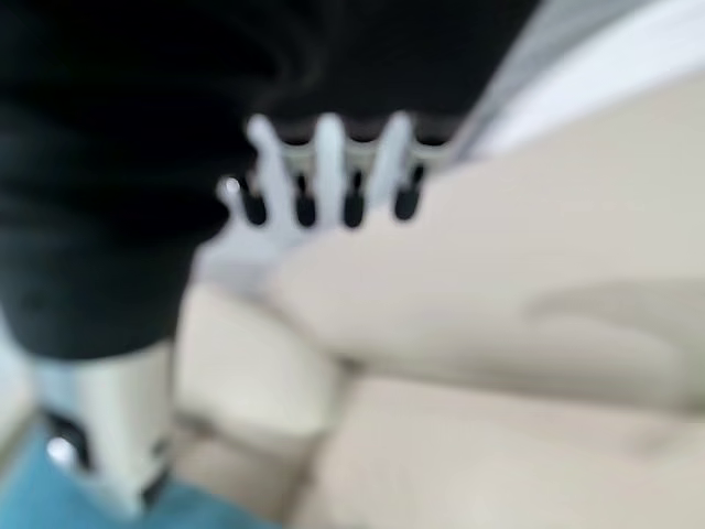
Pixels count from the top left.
spatial distance the spot at pixel (30, 237) to the spot at pixel (220, 181) (centimeters): 3.4
extra depth of the spot at pixel (279, 139) over the spot at pixel (104, 297) (centimeters): 4.1
more remote of the spot at pixel (75, 295) and the spot at pixel (72, 417): spot at pixel (72, 417)
range the spot at pixel (130, 381) to the spot at pixel (75, 295) (centimeters): 4.3
front-most of the spot at pixel (130, 381), the spot at pixel (30, 237): spot at pixel (30, 237)
camera range to the spot at pixel (220, 181) (centimeters): 7.0
est. distance the spot at pixel (104, 297) to the spot at pixel (279, 139) (centimeters): 7.1
